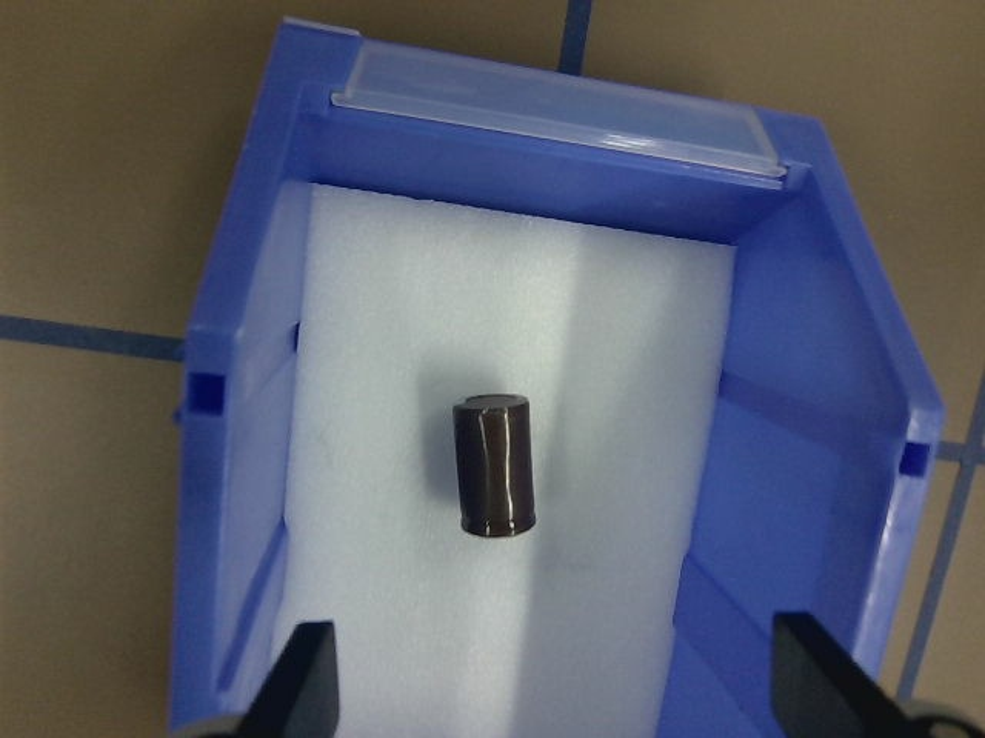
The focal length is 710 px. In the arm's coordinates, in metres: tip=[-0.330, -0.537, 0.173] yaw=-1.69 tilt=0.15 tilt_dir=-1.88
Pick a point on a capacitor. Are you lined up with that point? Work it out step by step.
Capacitor: at (493, 463)
Spot straight below the gripper: (484, 485)
Gap right in the picture ≈ 0.003 m
Gap up in the picture ≈ 0.008 m
Picture right, in the arm's axes = (cos(yaw), sin(yaw)) = (cos(-1.69), sin(-1.69)) = (-0.119, -0.993)
Picture up, in the arm's axes = (-sin(yaw), cos(yaw)) = (0.993, -0.119)
Move = gap right · picture right + gap up · picture up = 0.003 · (-0.119, -0.993) + 0.008 · (0.993, -0.119) = (0.008, -0.004) m
Target = tip + move = (-0.330, -0.537) + (0.008, -0.004) = (-0.322, -0.541) m
Length of the move = √(0.008² + (-0.004)²) = 0.009 m
Lined up (within 0.02 m)? 0.009 < 0.02, so yes
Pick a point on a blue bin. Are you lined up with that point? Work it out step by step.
Blue bin: at (799, 385)
Spot straight below the gripper: (484, 485)
Gap right in the picture ≈ 0.112 m
Gap up in the picture ≈ 0.040 m
Picture right, in the arm's axes = (cos(yaw), sin(yaw)) = (cos(-1.69), sin(-1.69)) = (-0.119, -0.993)
Picture up, in the arm's axes = (-sin(yaw), cos(yaw)) = (0.993, -0.119)
Move = gap right · picture right + gap up · picture up = 0.112 · (-0.119, -0.993) + 0.040 · (0.993, -0.119) = (0.026, -0.116) m
Target = tip + move = (-0.330, -0.537) + (0.026, -0.116) = (-0.304, -0.653) m
Length of the move = √(0.026² + (-0.116)²) = 0.119 m
Lined up (within 0.02 m)? 0.119 ≥ 0.02, so no
